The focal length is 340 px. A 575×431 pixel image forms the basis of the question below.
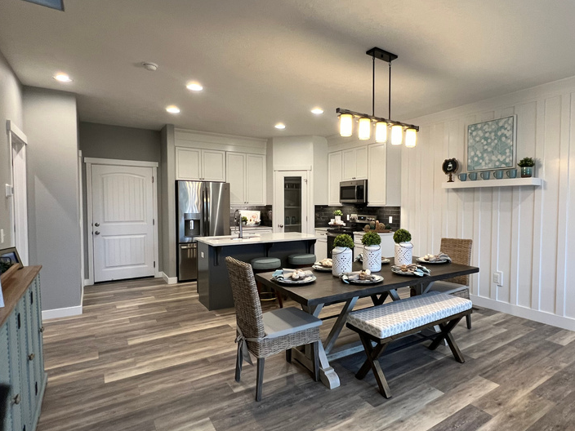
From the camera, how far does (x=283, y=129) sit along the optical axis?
5.96 metres

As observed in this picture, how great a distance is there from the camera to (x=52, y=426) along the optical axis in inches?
89.6

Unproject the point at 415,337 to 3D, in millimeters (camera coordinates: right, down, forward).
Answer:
(1285, 1205, 3232)

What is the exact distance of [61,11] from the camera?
2.51m

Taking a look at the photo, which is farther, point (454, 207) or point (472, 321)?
point (454, 207)

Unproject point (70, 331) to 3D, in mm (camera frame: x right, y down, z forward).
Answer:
(-2177, 1190, 3925)

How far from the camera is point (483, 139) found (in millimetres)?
3916

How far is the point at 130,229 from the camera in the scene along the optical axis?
6.36 metres

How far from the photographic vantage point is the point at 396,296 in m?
3.00

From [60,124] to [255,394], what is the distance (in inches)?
151

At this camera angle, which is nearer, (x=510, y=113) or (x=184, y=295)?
(x=510, y=113)

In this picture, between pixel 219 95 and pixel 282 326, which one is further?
pixel 219 95

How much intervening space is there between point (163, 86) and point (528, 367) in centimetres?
447

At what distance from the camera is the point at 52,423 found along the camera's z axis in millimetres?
2306

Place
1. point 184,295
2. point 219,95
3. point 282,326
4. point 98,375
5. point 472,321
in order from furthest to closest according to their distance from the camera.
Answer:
point 184,295 → point 219,95 → point 472,321 → point 98,375 → point 282,326

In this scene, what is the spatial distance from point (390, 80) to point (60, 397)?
12.5 ft

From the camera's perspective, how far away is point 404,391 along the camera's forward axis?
7.62 feet

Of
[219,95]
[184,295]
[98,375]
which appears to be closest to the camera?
[98,375]

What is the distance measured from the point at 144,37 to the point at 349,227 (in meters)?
4.27

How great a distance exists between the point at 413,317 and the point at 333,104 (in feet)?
9.84

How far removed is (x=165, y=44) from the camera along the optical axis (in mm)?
2935

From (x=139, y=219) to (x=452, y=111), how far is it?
5390 millimetres

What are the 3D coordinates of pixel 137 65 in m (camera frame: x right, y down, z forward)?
(-1.35, -1.40, 3.44)
